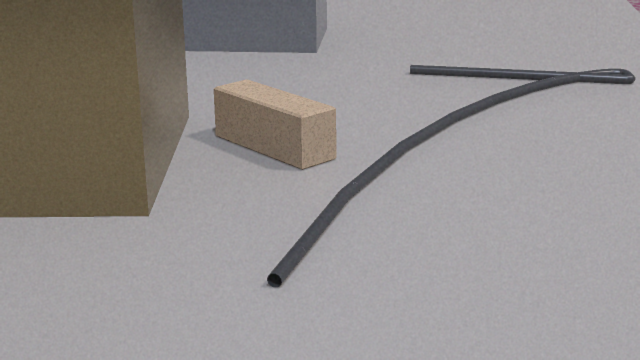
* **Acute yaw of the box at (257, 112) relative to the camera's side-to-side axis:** 48°
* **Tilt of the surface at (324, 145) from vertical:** 0°
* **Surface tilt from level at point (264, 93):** 0°
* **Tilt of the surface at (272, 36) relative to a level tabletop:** 90°
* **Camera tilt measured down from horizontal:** 21°
